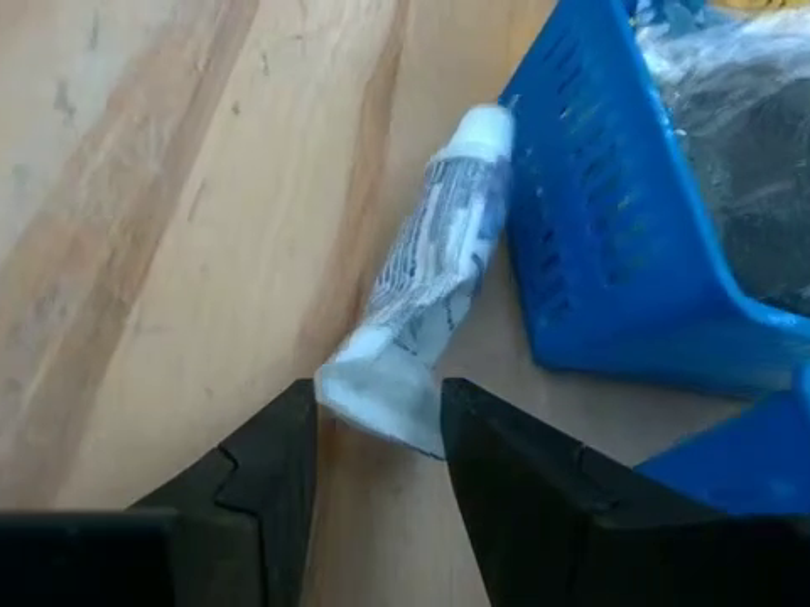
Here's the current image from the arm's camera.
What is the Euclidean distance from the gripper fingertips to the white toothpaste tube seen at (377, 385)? 0.4 centimeters
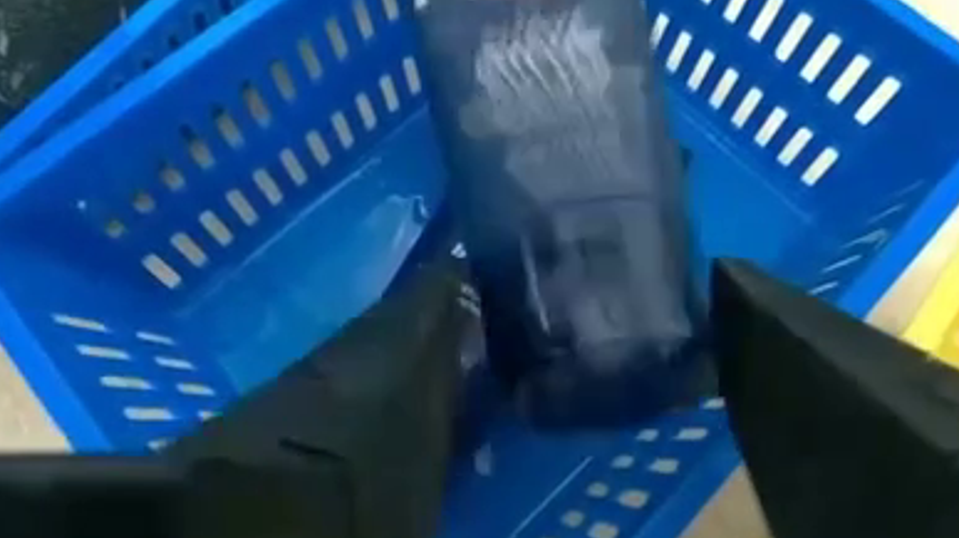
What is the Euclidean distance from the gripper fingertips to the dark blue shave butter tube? 2.9 centimeters
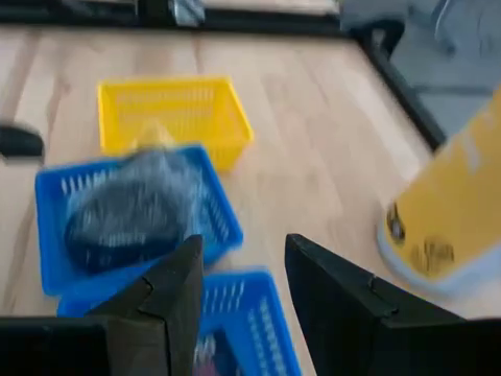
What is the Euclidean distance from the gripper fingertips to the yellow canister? 24.2 centimeters
